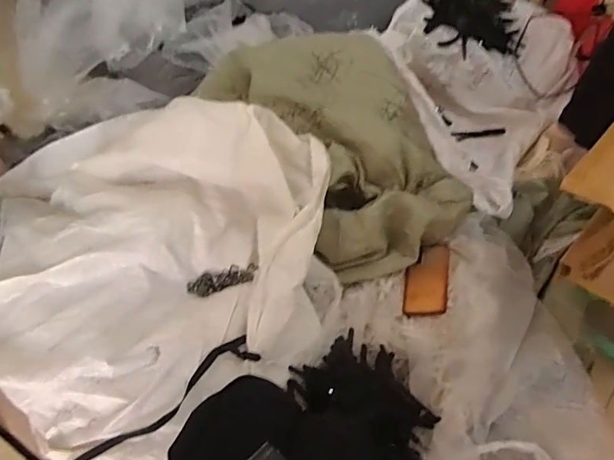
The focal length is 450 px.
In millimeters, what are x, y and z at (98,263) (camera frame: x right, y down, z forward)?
(-357, 59, 768)

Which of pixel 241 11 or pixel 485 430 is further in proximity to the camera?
pixel 241 11

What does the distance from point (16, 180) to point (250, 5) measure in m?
0.798

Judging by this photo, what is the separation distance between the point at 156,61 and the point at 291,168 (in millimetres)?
606

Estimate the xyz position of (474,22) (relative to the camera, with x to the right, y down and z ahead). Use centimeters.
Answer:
(44.0, -53.9, 124.3)

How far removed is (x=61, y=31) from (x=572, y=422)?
1.391 m

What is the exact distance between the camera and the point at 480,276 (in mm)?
804

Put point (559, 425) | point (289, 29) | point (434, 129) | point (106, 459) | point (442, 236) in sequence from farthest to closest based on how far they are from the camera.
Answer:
point (289, 29) > point (434, 129) > point (442, 236) > point (559, 425) > point (106, 459)

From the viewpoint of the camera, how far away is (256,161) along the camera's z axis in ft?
2.657

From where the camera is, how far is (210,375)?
0.703 metres

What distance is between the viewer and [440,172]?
0.886 metres

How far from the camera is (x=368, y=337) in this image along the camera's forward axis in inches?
32.87

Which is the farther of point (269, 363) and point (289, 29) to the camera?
point (289, 29)

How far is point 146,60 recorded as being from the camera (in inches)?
47.16

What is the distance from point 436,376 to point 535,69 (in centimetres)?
91.2

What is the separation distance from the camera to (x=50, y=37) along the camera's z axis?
1.147m

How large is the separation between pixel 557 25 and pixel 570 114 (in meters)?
0.335

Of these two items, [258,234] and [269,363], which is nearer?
[269,363]

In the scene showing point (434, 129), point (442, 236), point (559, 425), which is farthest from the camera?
point (434, 129)

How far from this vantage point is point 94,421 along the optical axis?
2.253ft

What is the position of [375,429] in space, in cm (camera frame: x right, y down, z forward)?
(10.4, 30.6, 67.2)

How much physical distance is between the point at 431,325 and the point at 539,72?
83.7 cm

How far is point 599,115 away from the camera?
989 millimetres
